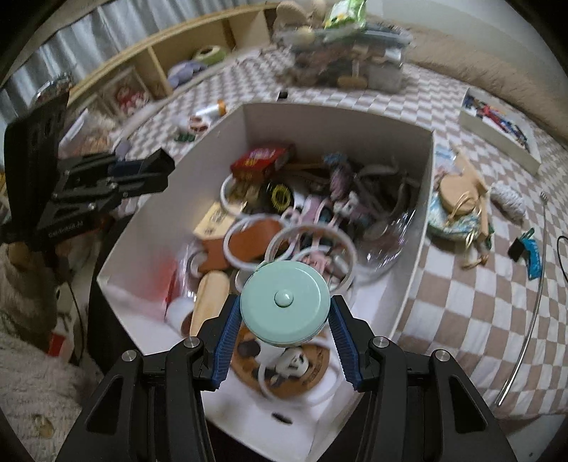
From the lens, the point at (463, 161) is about 26.5 cm away.
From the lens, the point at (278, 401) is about 17.6 cm away.
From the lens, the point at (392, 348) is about 6.9 cm away.
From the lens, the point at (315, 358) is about 18.7 cm away.
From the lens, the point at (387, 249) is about 19.8 cm away.
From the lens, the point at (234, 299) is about 11.0 cm away.
